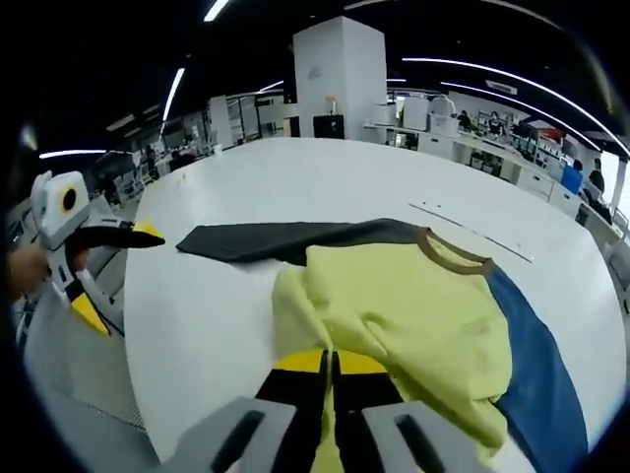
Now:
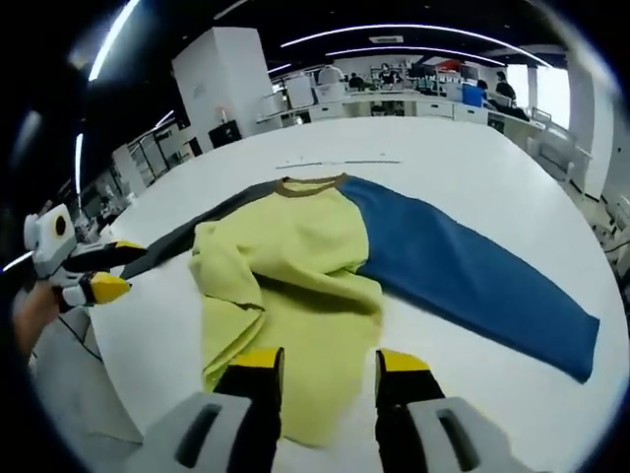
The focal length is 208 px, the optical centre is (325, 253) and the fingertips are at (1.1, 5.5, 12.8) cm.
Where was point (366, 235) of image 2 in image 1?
[511, 360]
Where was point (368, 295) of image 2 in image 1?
[498, 433]
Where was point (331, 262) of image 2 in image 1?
[483, 390]
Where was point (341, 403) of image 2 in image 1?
out of view
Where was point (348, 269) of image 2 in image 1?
[491, 400]
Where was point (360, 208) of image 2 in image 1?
[507, 320]
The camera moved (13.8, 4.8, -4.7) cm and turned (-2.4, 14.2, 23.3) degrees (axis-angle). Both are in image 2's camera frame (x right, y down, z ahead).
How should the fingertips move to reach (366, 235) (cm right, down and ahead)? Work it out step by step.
Match in image 1: (511, 360)
Lens distortion: too large to triangulate
Estimated depth ≈ 22.5 cm
Right of the camera ≈ 4.6 cm
Down from the camera ≈ -2.0 cm
From the fingertips = (right, down, depth) − fingertips = (4.6, -2.0, 22.5) − (1.1, 5.5, 12.8) = (3.5, -7.5, 9.7) cm
Between the fingers? no
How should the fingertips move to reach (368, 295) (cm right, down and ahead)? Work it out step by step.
Match in image 1: (498, 433)
Lens distortion: too large to triangulate
Estimated depth ≈ 16.5 cm
Right of the camera = (x − centre x) × depth ÷ focal length = (368 − 325) × 16.5 ÷ 208 = 3.4 cm
Down from the camera = (y − centre y) × depth ÷ focal length = (295 − 253) × 16.5 ÷ 208 = 3.3 cm
From the fingertips = (right, down, depth) − fingertips = (3.4, 3.3, 16.5) − (1.1, 5.5, 12.8) = (2.3, -2.2, 3.7) cm
Between the fingers? no
